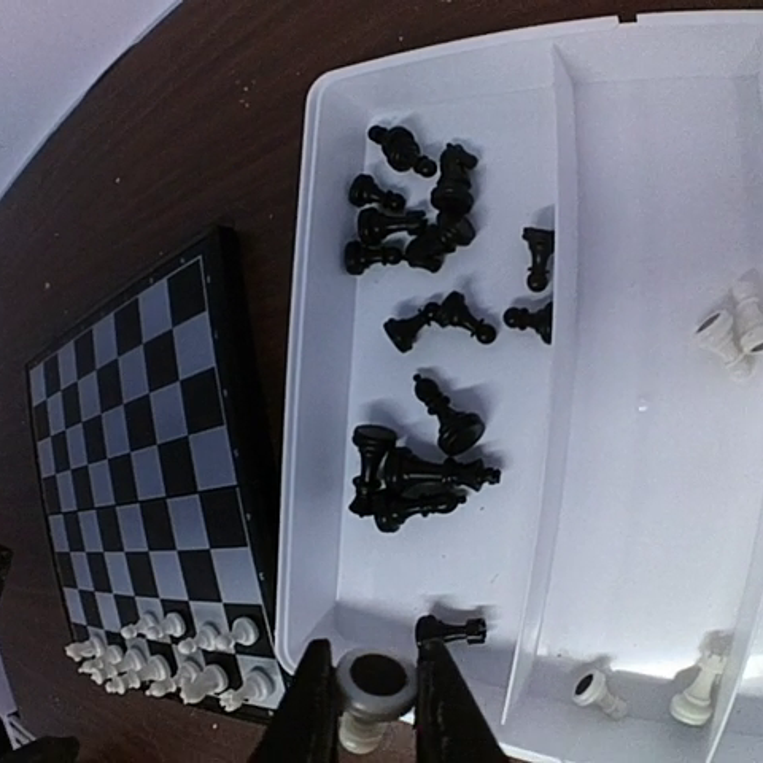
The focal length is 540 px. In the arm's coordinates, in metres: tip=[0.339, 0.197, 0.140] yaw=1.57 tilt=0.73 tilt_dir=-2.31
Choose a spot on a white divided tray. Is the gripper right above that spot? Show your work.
White divided tray: at (674, 501)
Where the gripper would land: (376, 666)
Error right in the image: about 0.046 m
Error up in the image: about 0.012 m
Image right, in the arm's axes = (cos(yaw), sin(yaw)) = (cos(1.57), sin(1.57)) = (0.001, 1.000)
Image up, in the arm's axes = (-sin(yaw), cos(yaw)) = (-1.000, 0.001)
Move = error right * image right + error up * image up = 0.046 * (0.001, 1.000) + 0.012 * (-1.000, 0.001) = (-0.012, 0.046) m
New position = tip + move = (0.339, 0.197) + (-0.012, 0.046) = (0.327, 0.243) m
Distance to move = sqrt((-0.012)^2 + 0.046^2) = 0.048 m
Lined up (within 0.02 m)? 0.048 >= 0.02, so no
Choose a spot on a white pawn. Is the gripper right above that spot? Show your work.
White pawn: at (212, 682)
Where the gripper would land: (376, 666)
Error right in the image: about -0.182 m
Error up in the image: about -0.109 m
Image right, in the arm's axes = (cos(yaw), sin(yaw)) = (cos(1.57), sin(1.57)) = (0.001, 1.000)
Image up, in the arm's axes = (-sin(yaw), cos(yaw)) = (-1.000, 0.001)
Move = error right * image right + error up * image up = -0.182 * (0.001, 1.000) + (-0.109) * (-1.000, 0.001) = (0.109, -0.182) m
New position = tip + move = (0.339, 0.197) + (0.109, -0.182) = (0.448, 0.015) m
Distance to move = sqrt(0.109^2 + (-0.182)^2) = 0.212 m
Lined up (within 0.02 m)? 0.212 >= 0.02, so no
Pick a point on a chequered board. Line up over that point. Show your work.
Chequered board: at (148, 484)
Where the gripper would land: (376, 666)
Error right in the image: about -0.238 m
Error up in the image: about 0.004 m
Image right, in the arm's axes = (cos(yaw), sin(yaw)) = (cos(1.57), sin(1.57)) = (0.001, 1.000)
Image up, in the arm's axes = (-sin(yaw), cos(yaw)) = (-1.000, 0.001)
Move = error right * image right + error up * image up = -0.238 * (0.001, 1.000) + 0.004 * (-1.000, 0.001) = (-0.004, -0.238) m
New position = tip + move = (0.339, 0.197) + (-0.004, -0.238) = (0.335, -0.041) m
Distance to move = sqrt((-0.004)^2 + (-0.238)^2) = 0.238 m
Lined up before moving (within 0.02 m)? 0.238 >= 0.02, so no
